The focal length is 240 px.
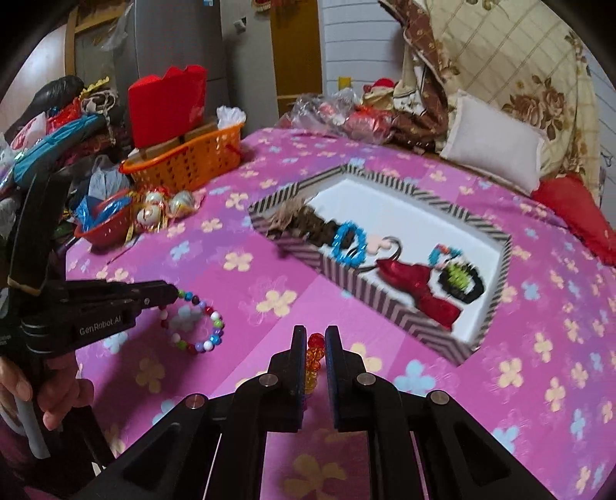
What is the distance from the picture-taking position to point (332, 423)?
16.0 cm

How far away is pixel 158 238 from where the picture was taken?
35.9 cm

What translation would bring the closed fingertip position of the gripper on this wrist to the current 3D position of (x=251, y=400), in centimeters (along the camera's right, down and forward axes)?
(-2.0, 0.4, -6.3)

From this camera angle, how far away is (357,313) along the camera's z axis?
0.769ft

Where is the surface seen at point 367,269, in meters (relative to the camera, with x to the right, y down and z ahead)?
(0.066, -0.005, 0.271)

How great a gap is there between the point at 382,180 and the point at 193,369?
401mm

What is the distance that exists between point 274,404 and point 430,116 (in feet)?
3.279

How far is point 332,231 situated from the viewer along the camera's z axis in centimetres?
30.0

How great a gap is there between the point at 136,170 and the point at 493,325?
2.101ft

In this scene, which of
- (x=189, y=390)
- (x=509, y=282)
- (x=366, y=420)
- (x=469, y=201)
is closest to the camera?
(x=366, y=420)

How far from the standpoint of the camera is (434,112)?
2.155 ft

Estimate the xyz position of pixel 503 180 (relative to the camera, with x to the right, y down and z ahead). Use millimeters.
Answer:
(669, -324, 572)

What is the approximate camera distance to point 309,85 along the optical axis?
1016 millimetres

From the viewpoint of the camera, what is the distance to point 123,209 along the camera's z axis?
326 mm

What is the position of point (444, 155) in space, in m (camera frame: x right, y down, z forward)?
(0.488, -0.431, 0.684)

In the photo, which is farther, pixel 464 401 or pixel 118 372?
pixel 118 372

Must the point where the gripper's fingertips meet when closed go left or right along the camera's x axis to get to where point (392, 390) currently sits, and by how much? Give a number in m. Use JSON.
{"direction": "right", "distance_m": 0.027}

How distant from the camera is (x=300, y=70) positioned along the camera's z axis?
3.175 feet

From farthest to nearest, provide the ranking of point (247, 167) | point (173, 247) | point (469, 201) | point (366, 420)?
1. point (247, 167)
2. point (469, 201)
3. point (173, 247)
4. point (366, 420)

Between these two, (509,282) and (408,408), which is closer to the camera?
(408,408)

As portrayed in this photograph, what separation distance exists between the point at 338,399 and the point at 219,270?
25.5 cm

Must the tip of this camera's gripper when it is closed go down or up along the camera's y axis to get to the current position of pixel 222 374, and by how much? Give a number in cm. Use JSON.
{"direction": "down", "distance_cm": 5.6}

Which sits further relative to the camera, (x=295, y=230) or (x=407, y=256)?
(x=407, y=256)

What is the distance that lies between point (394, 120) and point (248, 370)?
0.951m

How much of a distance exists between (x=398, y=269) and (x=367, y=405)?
0.192m

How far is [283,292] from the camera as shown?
0.258 m

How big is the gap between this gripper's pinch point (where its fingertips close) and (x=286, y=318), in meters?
0.110
